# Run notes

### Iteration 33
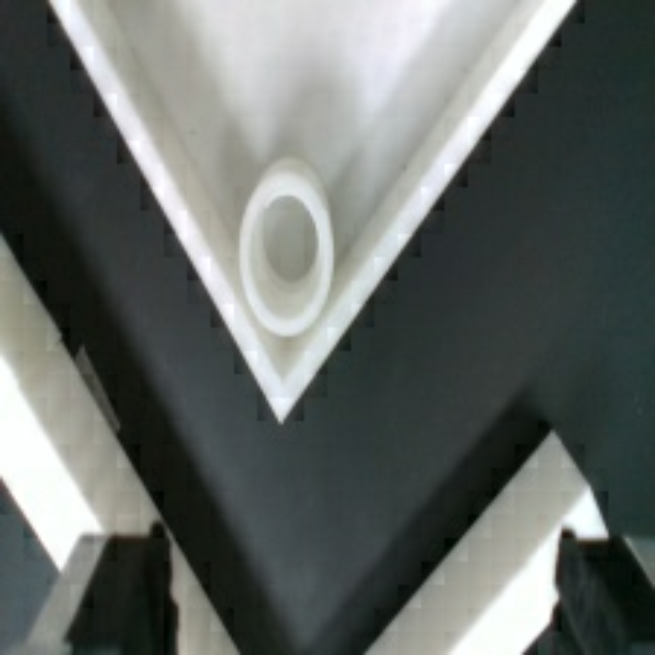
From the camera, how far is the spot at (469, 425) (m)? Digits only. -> 0.202
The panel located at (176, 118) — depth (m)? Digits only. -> 0.176

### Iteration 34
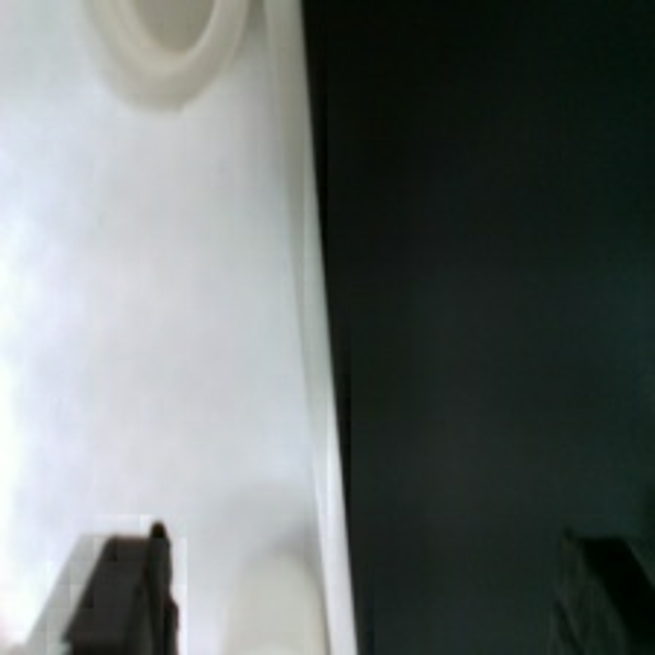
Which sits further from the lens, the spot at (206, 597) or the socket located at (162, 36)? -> spot at (206, 597)
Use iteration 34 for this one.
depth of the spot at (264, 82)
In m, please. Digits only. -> 0.115
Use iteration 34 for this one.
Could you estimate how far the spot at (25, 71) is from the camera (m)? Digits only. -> 0.108
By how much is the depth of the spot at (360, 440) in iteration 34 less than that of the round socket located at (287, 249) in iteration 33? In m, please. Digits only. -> 0.046
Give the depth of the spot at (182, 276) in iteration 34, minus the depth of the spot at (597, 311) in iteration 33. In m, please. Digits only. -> -0.073
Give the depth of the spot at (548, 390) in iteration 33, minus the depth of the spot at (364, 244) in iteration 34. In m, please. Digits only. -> 0.073
